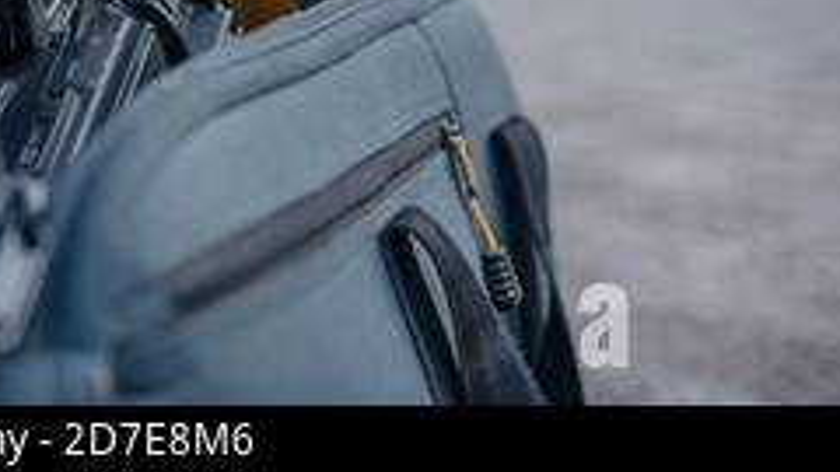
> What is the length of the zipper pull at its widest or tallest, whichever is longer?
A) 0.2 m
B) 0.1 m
B
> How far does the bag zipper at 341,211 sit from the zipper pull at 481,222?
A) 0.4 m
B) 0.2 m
B
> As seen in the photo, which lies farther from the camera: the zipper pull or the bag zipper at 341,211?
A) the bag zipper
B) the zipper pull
B
